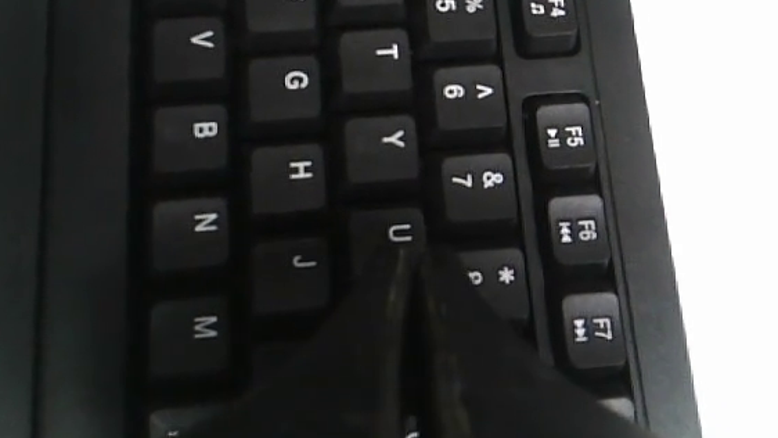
Centering the claw on the keyboard at [269, 56] means moving it 30 millimeters to the left and 40 millimeters up.
In this image, the depth of the keyboard at [269, 56] is roughly 144 millimeters.
